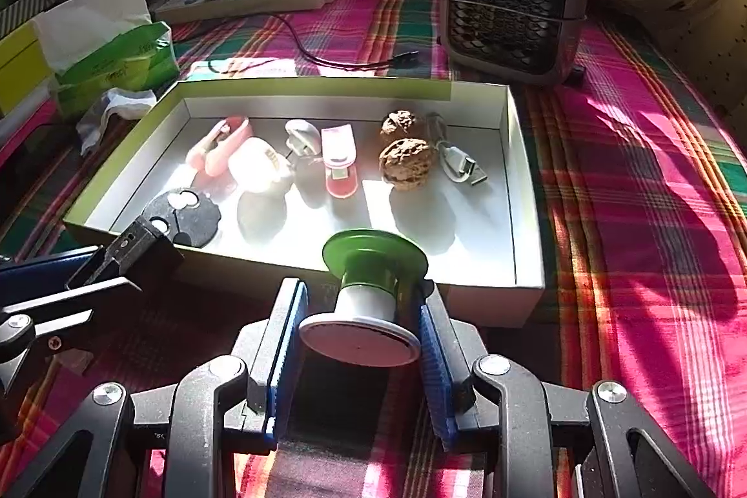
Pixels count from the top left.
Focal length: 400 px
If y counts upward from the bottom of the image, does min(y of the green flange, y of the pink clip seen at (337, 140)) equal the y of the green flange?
yes
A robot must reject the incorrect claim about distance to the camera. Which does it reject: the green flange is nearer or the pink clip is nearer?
the pink clip is nearer
